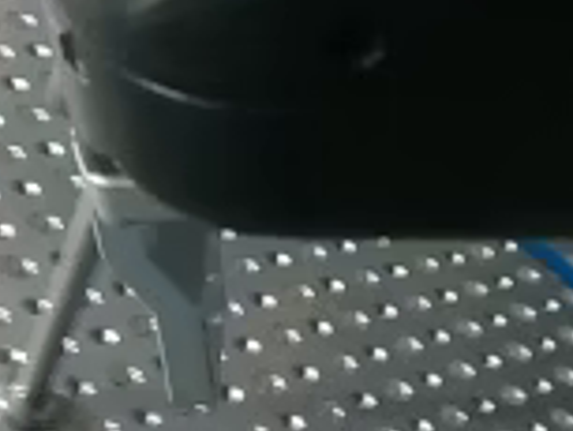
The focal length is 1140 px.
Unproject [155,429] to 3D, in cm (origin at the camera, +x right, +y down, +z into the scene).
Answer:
(-3.7, 5.9, 31.5)

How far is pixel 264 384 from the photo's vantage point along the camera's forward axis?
33.9 centimetres

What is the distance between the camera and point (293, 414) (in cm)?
33.5

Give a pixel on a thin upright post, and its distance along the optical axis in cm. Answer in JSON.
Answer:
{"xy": [58, 305], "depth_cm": 27.4}

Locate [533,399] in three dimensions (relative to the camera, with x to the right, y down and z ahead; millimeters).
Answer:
(84, 62, 378)

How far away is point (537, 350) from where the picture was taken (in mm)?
394

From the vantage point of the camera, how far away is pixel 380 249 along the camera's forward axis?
1.301 ft

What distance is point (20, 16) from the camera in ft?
1.331

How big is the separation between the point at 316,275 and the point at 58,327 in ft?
0.383

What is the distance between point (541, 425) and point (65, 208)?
16.9cm

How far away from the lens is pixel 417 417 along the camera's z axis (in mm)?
353

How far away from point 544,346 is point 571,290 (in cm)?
3.2

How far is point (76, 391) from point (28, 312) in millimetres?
30

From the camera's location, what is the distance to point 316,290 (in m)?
0.372

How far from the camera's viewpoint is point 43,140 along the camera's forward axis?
1.214 ft
